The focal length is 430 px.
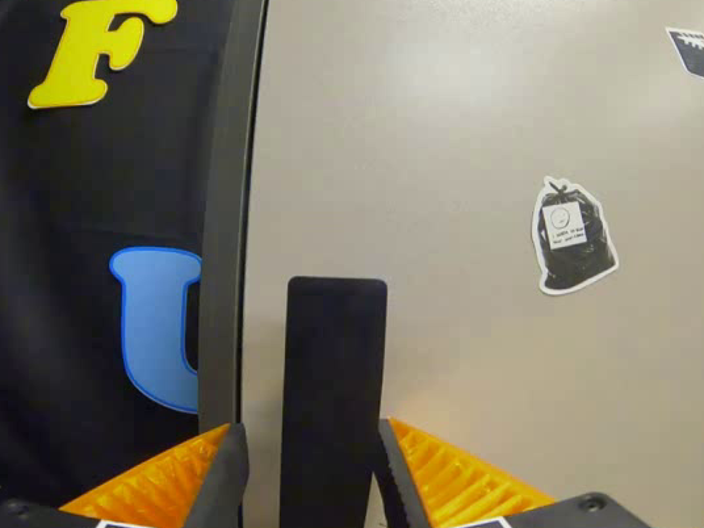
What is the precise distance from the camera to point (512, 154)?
16.7 centimetres

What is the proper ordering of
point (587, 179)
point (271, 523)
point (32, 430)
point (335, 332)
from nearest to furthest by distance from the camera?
1. point (335, 332)
2. point (271, 523)
3. point (587, 179)
4. point (32, 430)

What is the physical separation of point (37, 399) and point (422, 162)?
2.605ft

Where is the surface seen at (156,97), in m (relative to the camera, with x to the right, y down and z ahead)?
(-0.354, -0.343, 0.655)

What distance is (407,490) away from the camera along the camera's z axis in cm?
8.9

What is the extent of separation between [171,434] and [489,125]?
0.695 m

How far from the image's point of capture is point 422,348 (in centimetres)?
16.0

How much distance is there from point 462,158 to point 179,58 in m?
0.742

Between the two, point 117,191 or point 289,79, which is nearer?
point 289,79

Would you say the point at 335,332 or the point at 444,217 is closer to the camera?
the point at 335,332

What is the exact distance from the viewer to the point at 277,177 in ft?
0.533

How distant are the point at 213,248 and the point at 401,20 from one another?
0.149m

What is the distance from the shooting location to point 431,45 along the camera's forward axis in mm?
169

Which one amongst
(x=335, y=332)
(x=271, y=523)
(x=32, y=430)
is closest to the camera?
(x=335, y=332)

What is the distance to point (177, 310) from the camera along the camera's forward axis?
59.9cm

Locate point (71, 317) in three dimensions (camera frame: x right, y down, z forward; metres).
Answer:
(-0.472, 0.114, 0.598)

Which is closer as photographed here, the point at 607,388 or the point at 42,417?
the point at 607,388

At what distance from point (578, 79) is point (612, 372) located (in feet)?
0.528

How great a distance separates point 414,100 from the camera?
167 mm

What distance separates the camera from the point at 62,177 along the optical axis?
0.614 metres

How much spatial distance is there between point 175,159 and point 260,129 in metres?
0.567

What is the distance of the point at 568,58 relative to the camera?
0.566 ft

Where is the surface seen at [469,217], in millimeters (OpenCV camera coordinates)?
(48, -21, 164)
